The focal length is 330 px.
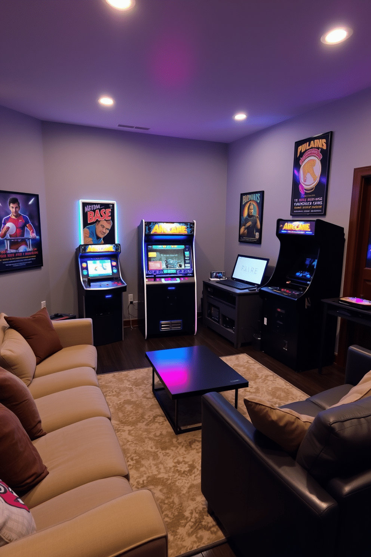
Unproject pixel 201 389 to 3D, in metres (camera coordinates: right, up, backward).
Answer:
(0.12, -0.80, -2.37)

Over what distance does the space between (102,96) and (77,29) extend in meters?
1.16

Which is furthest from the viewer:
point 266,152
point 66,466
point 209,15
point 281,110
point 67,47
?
point 266,152

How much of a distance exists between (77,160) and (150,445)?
3.80 metres

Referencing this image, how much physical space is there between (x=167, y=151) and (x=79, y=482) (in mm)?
4581

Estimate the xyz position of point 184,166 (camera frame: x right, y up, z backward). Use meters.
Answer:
(-0.02, 1.77, -5.15)

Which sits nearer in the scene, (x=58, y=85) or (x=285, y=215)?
(x=58, y=85)

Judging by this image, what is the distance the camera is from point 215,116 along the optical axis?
396cm

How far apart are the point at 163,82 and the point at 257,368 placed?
3026 millimetres

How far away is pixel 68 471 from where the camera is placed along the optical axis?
1.46m

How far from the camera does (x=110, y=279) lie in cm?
443

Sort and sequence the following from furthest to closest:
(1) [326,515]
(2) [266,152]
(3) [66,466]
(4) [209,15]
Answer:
(2) [266,152]
(4) [209,15]
(3) [66,466]
(1) [326,515]

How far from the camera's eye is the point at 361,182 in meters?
3.21

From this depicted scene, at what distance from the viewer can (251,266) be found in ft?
15.2

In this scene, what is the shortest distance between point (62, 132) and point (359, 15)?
3.64m

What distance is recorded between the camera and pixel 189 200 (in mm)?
5262

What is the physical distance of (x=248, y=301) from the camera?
4156 mm

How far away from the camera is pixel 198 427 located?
255 cm

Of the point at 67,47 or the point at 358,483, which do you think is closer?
the point at 358,483

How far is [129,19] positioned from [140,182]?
2.85m

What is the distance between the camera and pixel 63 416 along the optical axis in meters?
1.90

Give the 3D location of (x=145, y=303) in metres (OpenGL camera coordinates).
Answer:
(-0.54, -0.33, -4.43)

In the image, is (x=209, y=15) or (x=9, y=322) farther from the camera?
(x=9, y=322)
